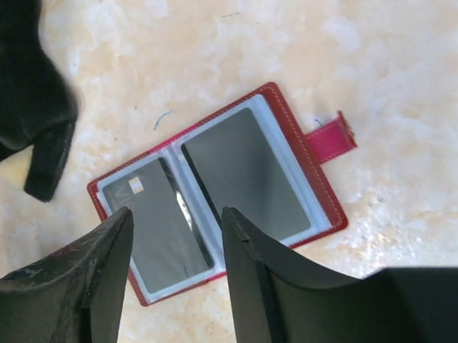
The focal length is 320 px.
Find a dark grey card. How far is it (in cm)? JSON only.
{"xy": [236, 168], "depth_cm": 21.0}
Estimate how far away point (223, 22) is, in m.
0.22
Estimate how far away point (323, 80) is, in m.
0.20
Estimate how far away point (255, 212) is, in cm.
20.7
